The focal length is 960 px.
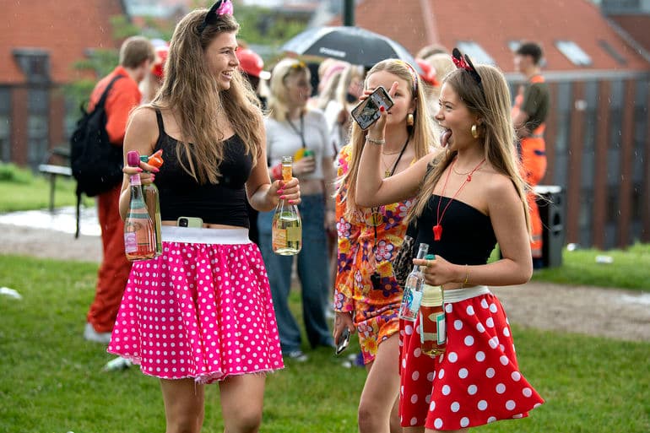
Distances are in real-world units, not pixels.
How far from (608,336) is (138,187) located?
17.8 ft

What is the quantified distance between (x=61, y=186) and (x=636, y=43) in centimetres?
5096

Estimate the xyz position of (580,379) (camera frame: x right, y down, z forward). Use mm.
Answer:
(1762, 1124, 6602)

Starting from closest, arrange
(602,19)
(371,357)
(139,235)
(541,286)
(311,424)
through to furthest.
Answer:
(139,235)
(371,357)
(311,424)
(541,286)
(602,19)

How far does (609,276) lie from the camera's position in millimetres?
10688

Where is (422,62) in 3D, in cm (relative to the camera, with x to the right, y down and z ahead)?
(82, -129, 805)

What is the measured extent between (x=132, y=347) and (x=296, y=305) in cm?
495

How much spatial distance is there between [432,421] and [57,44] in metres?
66.4

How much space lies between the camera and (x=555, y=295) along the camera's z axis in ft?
32.2

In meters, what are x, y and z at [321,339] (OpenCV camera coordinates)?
(-0.03, 0.96, 7.47)

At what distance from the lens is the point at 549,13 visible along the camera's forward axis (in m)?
62.8

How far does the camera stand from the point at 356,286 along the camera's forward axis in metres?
4.52

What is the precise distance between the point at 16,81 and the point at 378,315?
61.9 meters

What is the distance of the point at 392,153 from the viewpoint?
459 cm

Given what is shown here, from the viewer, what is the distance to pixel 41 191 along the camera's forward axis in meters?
21.1

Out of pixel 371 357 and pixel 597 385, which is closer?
pixel 371 357

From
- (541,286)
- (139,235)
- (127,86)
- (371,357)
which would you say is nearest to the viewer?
(139,235)

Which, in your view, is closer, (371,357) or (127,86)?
(371,357)

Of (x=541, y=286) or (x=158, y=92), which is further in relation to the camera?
(x=541, y=286)

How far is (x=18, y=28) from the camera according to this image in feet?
219

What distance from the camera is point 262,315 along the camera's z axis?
4012 mm

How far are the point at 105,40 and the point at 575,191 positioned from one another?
34.2m

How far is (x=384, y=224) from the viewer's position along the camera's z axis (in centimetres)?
449
